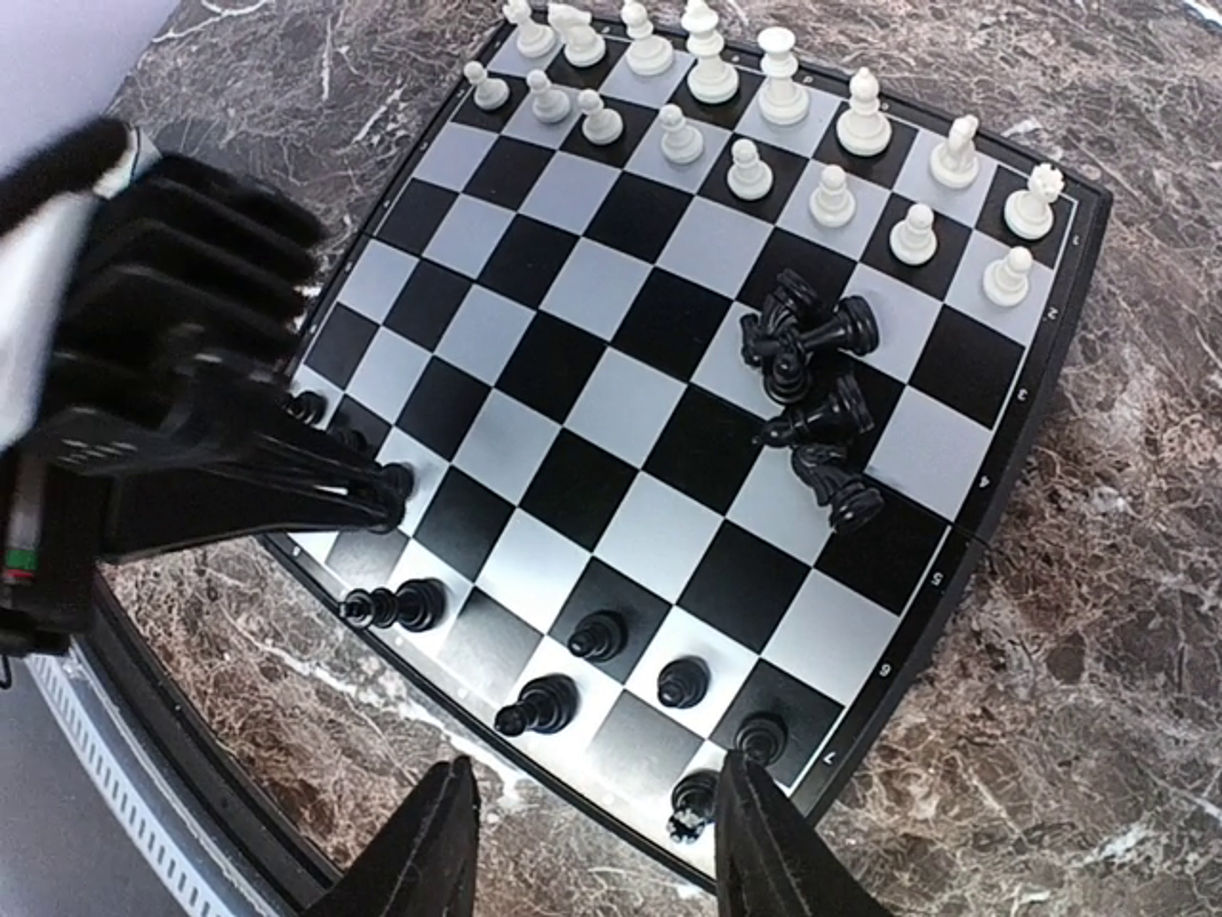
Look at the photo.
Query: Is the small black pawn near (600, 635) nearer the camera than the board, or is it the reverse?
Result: Weighing the small black pawn near (600, 635) against the board for camera distance, the nearer is the small black pawn.
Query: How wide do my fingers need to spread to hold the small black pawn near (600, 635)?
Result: The breadth of the small black pawn near (600, 635) is about 1.6 cm.
